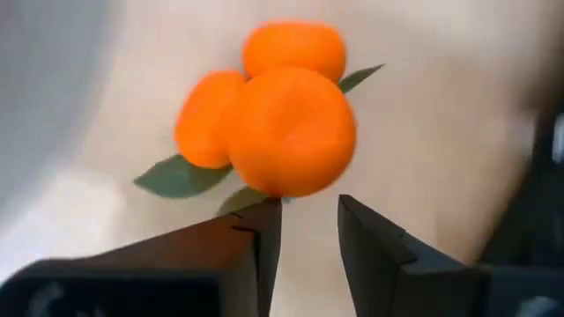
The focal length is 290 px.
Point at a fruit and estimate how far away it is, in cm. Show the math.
Pixel: (304, 44)
Edges: (244, 46), (346, 53)
Size in the image = √((346 - 244)² + (53 - 46)²) = 102 px
Physical size ≈ 4.5 cm
Distance = focal length · physical size / size in the image = 290 · 4.5 / 102 = 12.8 cm
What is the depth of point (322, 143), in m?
0.101
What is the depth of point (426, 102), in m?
0.155
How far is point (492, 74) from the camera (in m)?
0.154
